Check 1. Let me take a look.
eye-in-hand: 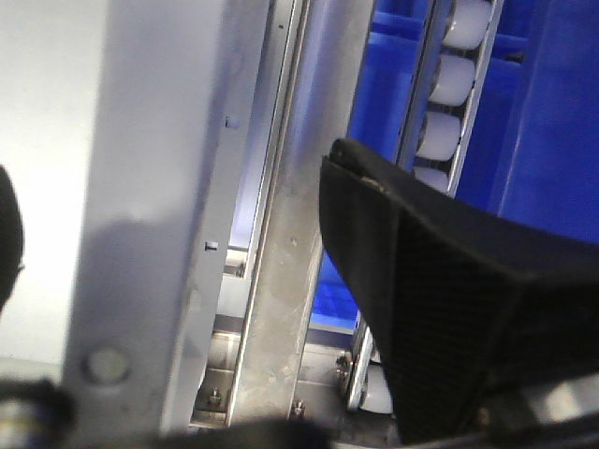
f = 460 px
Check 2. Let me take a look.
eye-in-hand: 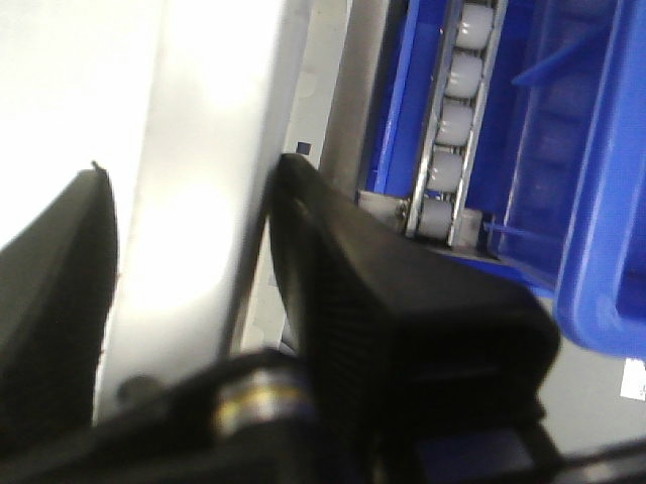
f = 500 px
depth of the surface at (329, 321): 81 millimetres
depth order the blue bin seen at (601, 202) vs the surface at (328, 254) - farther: The blue bin seen at (601, 202)
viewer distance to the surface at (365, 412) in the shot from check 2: 64 millimetres
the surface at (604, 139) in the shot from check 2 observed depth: 169 millimetres
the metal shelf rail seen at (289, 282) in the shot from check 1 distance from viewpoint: 249 millimetres
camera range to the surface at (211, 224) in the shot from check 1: 269 millimetres
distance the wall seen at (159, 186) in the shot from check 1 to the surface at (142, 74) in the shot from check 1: 17 millimetres
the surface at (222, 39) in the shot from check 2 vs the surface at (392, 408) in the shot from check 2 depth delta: 37 millimetres
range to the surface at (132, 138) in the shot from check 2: 287 millimetres
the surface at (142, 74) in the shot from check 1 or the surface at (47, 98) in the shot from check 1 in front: The surface at (142, 74) in the shot from check 1
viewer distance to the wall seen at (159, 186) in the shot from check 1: 72 millimetres
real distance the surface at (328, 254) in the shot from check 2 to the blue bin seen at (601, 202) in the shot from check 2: 130 millimetres
